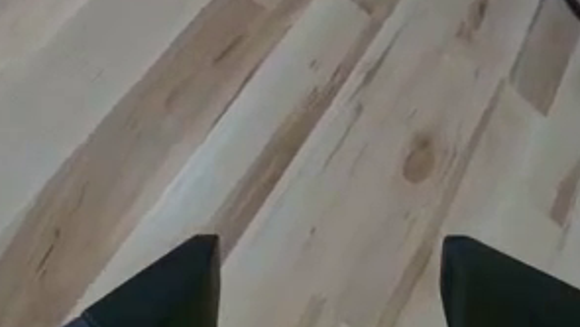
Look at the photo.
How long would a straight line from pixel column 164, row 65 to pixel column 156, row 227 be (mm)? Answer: 83 mm
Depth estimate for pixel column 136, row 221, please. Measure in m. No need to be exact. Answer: 0.30 m
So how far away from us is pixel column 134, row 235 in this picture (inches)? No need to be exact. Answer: 12 in
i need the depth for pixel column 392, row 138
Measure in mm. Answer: 378 mm
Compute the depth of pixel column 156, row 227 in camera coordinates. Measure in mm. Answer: 300 mm
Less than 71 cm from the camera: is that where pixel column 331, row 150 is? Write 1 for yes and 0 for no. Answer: 1
